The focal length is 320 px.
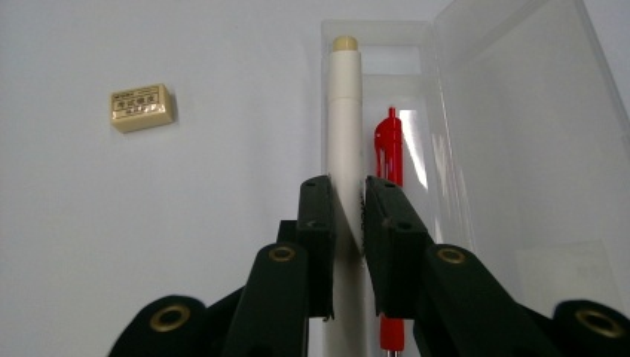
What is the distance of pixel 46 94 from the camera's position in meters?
0.209

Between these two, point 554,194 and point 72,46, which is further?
point 72,46

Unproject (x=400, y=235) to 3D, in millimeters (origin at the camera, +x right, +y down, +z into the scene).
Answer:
(18, 12, 66)

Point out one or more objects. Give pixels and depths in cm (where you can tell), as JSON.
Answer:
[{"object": "red pen", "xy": [388, 149], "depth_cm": 18.6}, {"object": "cream-white pen", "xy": [343, 112]}, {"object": "clear plastic pencil case", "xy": [520, 149]}, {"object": "small tan eraser", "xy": [141, 107], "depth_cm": 19.1}]

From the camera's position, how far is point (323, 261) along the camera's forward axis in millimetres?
71

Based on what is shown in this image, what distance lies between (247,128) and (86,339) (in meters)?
0.139

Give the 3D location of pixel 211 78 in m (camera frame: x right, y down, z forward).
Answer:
(-0.068, -0.066, 0.214)

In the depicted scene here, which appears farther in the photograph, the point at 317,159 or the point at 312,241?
the point at 317,159

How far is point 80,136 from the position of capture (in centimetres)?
19.9

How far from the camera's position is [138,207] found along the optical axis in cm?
18.4

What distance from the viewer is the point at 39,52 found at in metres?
0.220

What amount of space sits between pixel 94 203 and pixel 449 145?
21.3cm

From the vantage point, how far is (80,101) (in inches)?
8.17

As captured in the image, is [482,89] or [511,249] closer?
[511,249]

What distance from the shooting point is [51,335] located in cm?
16.1

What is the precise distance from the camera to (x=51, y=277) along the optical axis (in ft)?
0.559

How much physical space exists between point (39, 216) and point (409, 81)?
23.7 cm

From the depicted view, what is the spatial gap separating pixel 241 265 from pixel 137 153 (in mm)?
94
